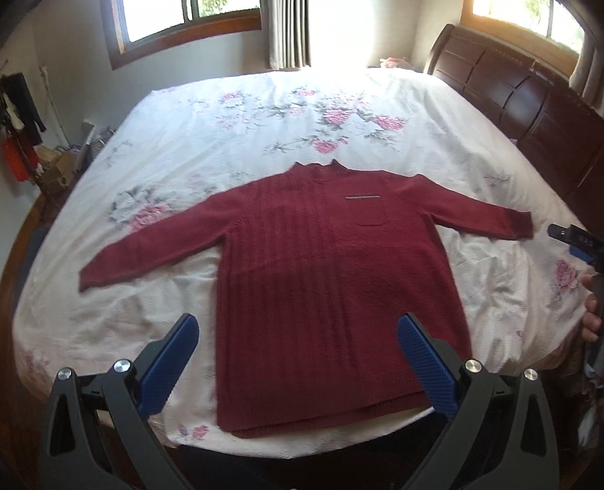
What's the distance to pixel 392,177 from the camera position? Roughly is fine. 610 millimetres
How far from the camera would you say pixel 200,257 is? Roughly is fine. 470 millimetres
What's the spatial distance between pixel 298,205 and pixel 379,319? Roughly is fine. 306 millimetres
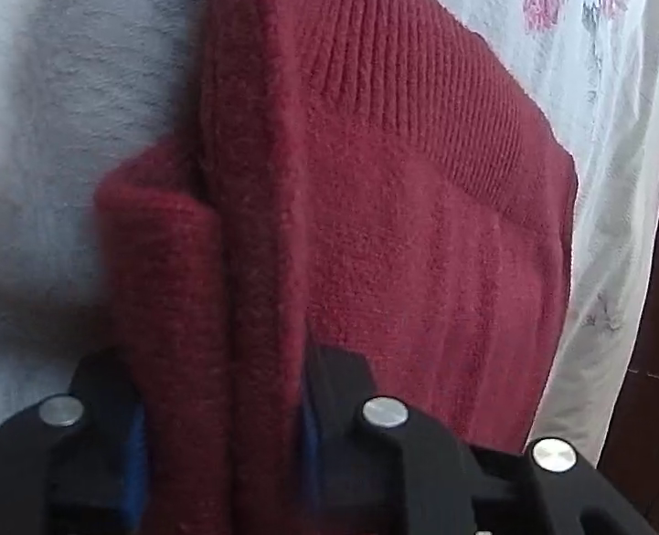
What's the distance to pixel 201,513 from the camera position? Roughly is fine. 87 millimetres
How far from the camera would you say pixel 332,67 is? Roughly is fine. 140 millimetres
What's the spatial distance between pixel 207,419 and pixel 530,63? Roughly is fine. 325 millimetres
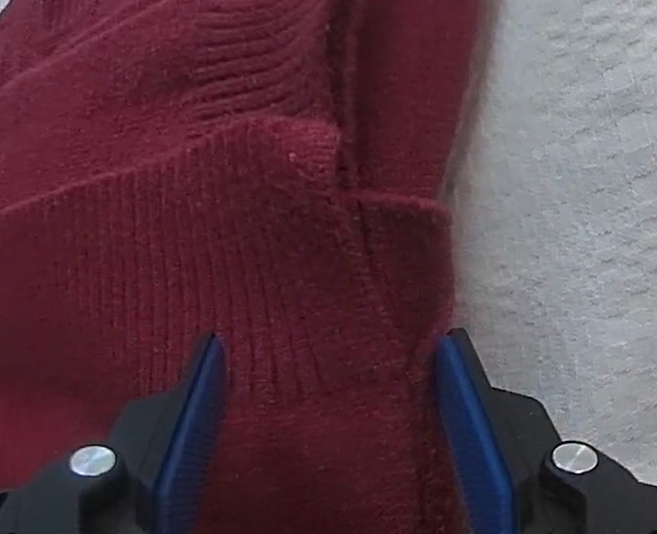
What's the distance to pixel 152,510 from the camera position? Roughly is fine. 76 millimetres
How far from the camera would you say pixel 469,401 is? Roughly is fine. 97 millimetres
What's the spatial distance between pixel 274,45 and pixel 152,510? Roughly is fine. 129 millimetres
